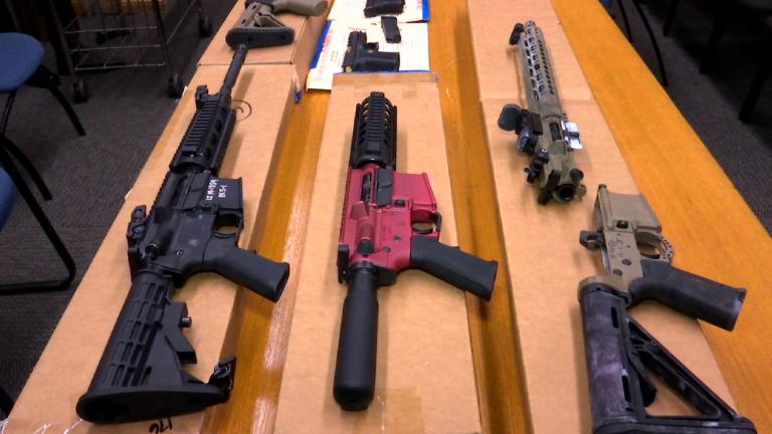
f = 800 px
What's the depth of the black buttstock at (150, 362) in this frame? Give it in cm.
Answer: 103.7
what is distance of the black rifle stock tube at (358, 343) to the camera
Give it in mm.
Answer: 1044
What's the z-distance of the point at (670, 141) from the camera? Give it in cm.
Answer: 155.2
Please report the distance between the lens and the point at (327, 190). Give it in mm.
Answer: 1359
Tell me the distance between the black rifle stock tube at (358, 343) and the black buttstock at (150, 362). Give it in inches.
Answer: 10.7
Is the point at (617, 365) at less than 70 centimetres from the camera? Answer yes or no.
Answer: No
